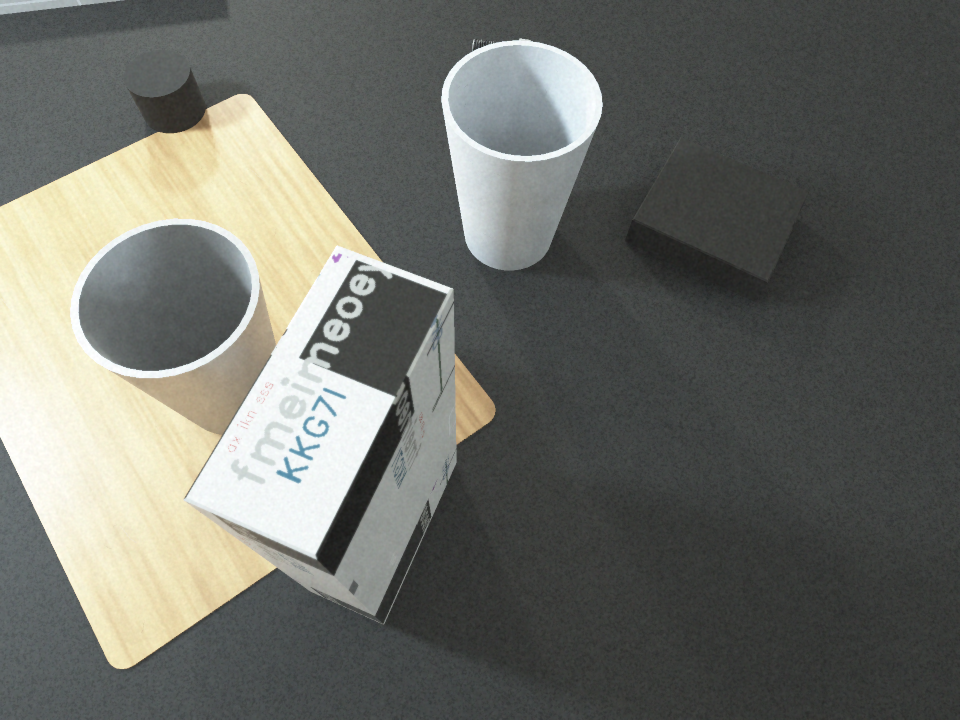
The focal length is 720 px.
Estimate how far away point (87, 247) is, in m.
0.410
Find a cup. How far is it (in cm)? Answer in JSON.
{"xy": [177, 317], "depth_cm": 34.7}
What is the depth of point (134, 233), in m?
0.300
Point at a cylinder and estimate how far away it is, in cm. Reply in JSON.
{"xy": [165, 91], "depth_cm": 42.2}
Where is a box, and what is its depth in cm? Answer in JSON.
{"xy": [344, 436], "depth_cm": 18.7}
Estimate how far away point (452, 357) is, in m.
0.246
